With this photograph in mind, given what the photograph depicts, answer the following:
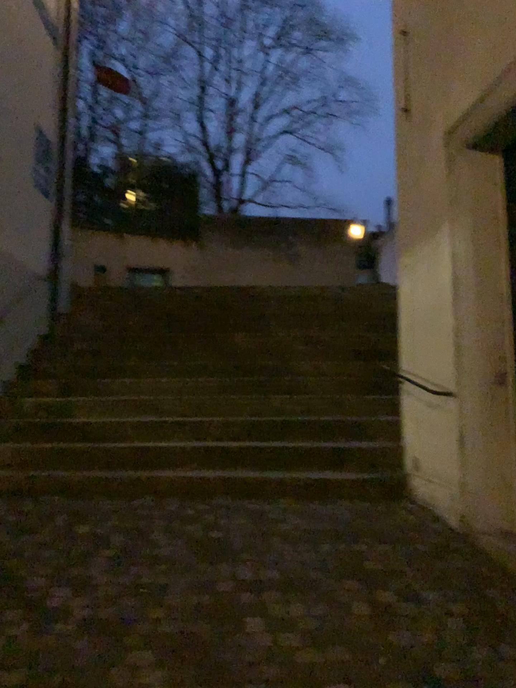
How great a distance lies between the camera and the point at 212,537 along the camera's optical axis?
117 inches

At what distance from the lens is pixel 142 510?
338 cm

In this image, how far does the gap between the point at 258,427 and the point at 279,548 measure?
188 cm

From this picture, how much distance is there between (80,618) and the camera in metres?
2.22

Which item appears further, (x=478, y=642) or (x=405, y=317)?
(x=405, y=317)

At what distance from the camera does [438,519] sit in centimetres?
323

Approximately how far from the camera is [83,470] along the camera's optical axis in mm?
4129

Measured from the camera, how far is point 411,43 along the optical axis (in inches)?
145

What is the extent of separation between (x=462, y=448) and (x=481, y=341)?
571 millimetres

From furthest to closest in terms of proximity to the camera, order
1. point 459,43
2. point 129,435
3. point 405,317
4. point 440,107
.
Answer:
point 129,435 → point 405,317 → point 440,107 → point 459,43

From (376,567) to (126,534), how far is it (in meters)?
1.29

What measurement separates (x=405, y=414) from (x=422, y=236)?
1.15m

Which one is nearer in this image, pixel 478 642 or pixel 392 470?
pixel 478 642

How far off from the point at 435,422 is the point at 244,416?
6.44 feet

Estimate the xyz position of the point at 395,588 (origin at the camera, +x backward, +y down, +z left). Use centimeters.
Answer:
(-245, 108, -59)

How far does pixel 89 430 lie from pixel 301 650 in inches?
120

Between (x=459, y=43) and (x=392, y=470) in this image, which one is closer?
(x=459, y=43)

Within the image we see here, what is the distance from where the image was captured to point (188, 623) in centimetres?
218

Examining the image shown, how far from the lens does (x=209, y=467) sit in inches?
162

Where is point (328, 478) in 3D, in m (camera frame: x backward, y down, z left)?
(-3.97, 0.98, -0.49)

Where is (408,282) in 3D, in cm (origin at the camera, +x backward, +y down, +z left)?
(-367, -35, -97)

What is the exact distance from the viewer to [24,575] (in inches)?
102

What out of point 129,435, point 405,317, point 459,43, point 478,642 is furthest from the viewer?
point 129,435
